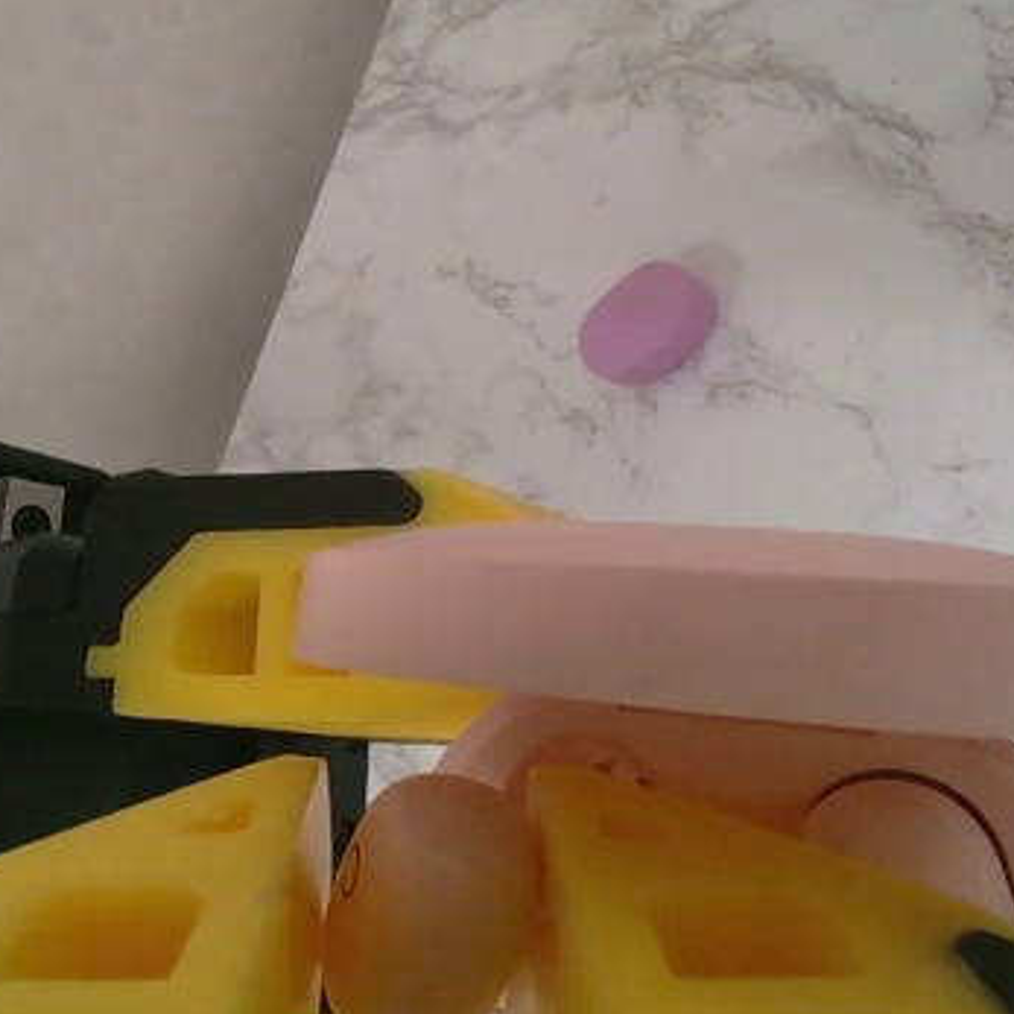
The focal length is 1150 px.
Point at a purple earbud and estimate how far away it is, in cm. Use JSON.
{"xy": [647, 319], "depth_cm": 47.8}
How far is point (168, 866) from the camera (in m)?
0.071
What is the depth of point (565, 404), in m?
0.533
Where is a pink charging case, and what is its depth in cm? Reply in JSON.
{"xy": [1012, 863], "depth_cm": 8.0}
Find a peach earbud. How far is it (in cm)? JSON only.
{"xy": [425, 921], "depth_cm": 8.0}
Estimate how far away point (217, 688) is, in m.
0.117
